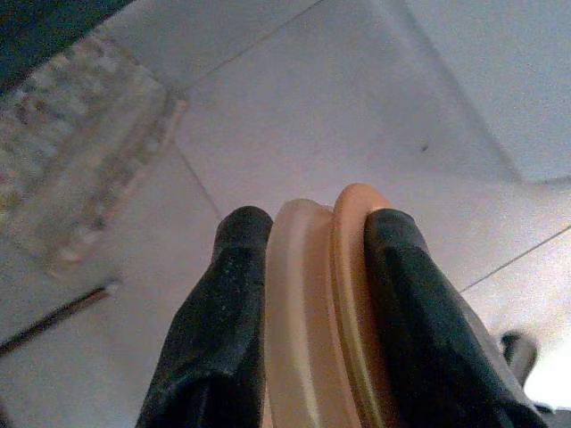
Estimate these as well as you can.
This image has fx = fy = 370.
Depth comparison of the tiled floor seen at 294,116 and the orange-lidded container seen at 322,313: the farther is the tiled floor.
In the real scene, the orange-lidded container seen at 322,313 and the surface at 40,125 are separated by 81 cm, point to point.
The surface at 40,125 sits 69 cm from the camera.
Of the surface at 513,127 and the surface at 164,180, the one in front from the camera's view is the surface at 513,127.
The estimated distance from the tiled floor seen at 294,116 to the surface at 336,94 is 9 cm.
The camera is separated from the surface at 125,53 by 68 cm.
Straight-line distance, the surface at 416,119 to the surface at 164,180: 48 cm.
